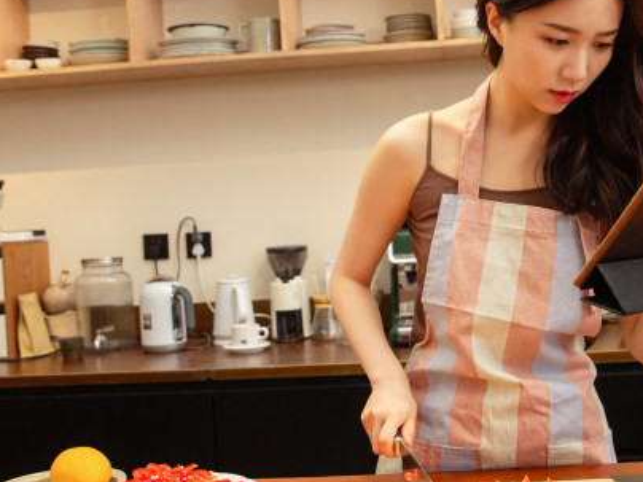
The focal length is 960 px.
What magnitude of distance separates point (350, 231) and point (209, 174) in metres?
1.79

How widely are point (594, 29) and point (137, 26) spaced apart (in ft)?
6.52

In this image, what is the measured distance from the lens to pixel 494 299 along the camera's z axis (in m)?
1.56

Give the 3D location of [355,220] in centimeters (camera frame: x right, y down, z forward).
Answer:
(6, -4, 167)

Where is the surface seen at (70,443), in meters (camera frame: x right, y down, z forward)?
(-0.69, 0.56, 2.77)

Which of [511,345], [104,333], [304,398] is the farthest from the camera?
[104,333]

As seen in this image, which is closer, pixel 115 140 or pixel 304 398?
pixel 304 398

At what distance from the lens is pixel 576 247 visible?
1.56 metres

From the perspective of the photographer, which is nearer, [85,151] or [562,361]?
[562,361]

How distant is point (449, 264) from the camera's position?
5.17ft

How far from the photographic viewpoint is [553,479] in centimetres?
134

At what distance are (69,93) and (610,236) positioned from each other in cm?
267

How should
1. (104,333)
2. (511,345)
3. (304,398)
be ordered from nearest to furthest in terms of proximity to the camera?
(511,345) < (304,398) < (104,333)

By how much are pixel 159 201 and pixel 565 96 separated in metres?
2.19

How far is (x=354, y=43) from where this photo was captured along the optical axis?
9.69ft

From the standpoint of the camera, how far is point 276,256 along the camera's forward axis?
3.20m

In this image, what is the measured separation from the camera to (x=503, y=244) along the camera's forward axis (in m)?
1.56

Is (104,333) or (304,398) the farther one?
(104,333)

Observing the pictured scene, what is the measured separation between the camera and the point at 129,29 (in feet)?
10.1

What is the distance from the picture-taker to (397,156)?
1623mm

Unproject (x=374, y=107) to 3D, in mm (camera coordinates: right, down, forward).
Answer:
(184, -460, 3273)

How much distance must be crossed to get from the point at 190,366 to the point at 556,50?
1.65 meters

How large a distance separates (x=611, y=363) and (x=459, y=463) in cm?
112
